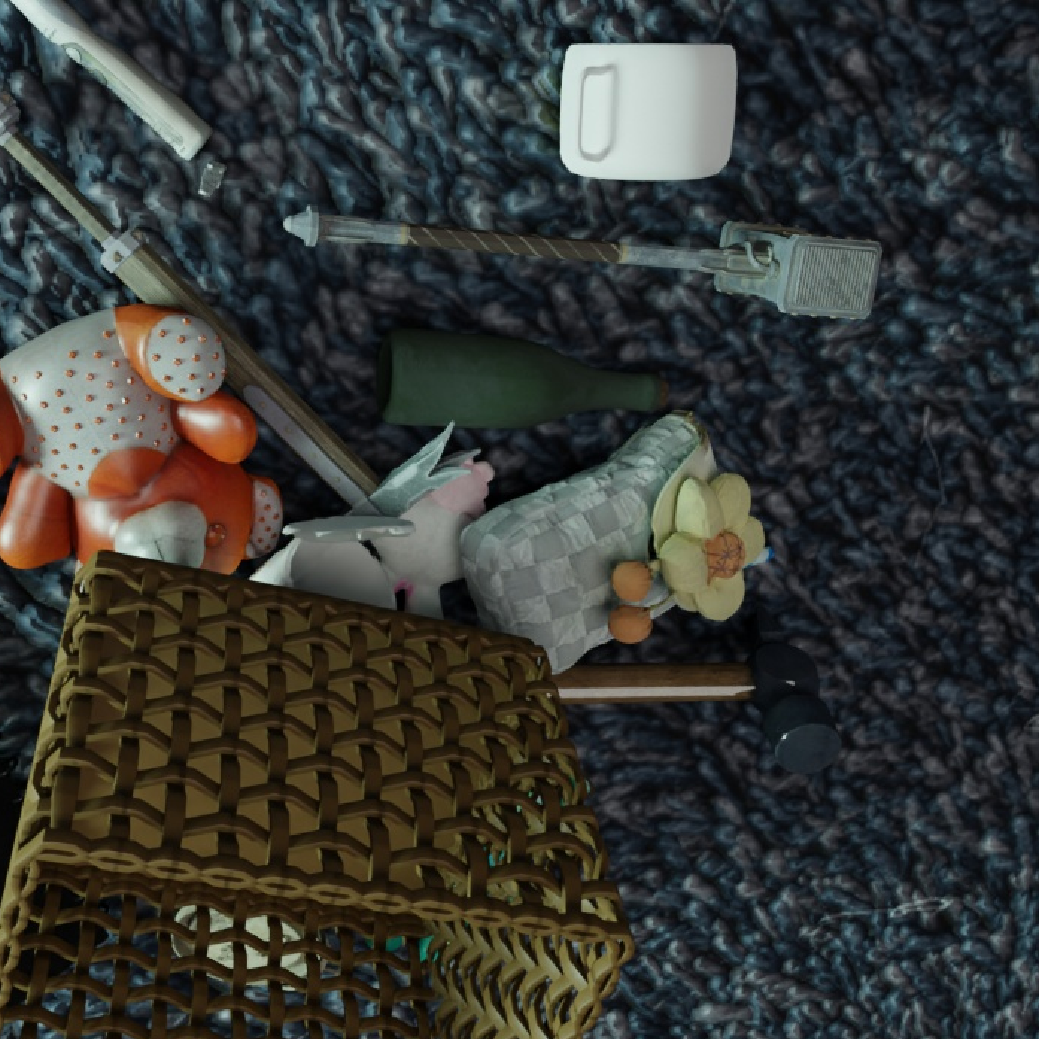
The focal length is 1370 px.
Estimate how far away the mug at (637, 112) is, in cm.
74.1
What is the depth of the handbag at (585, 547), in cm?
80.8
